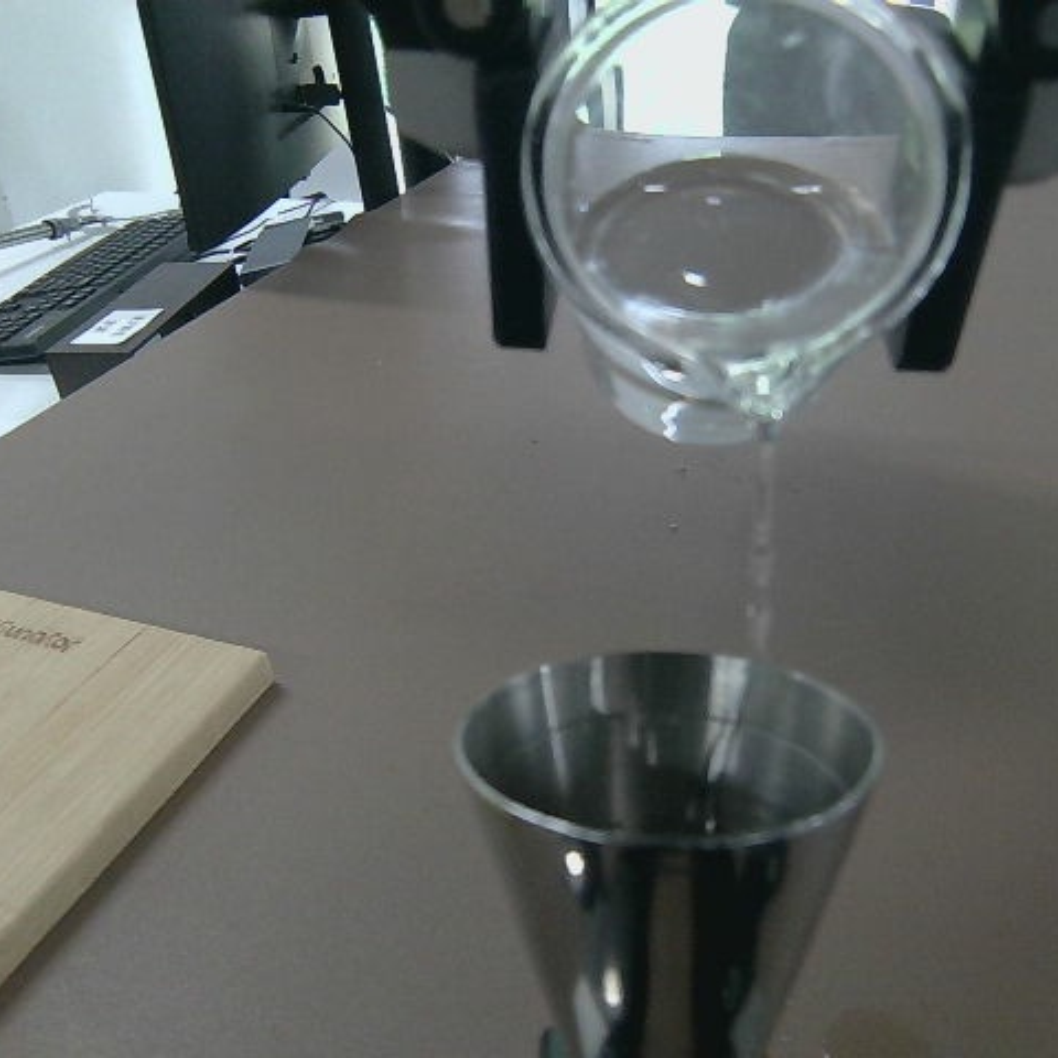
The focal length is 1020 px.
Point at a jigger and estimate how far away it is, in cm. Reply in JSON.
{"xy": [671, 799], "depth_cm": 13.2}
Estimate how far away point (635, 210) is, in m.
0.120
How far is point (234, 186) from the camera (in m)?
0.917
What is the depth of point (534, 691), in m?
0.124
